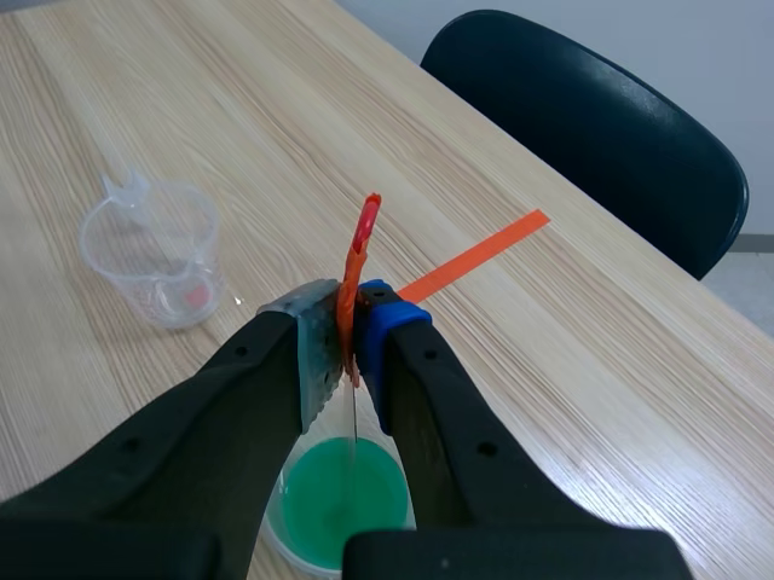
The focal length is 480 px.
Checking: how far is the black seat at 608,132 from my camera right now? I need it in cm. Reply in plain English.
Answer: About 52.1 centimeters.
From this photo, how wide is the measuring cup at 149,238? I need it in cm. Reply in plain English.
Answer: My estimate is 9.4 centimeters.
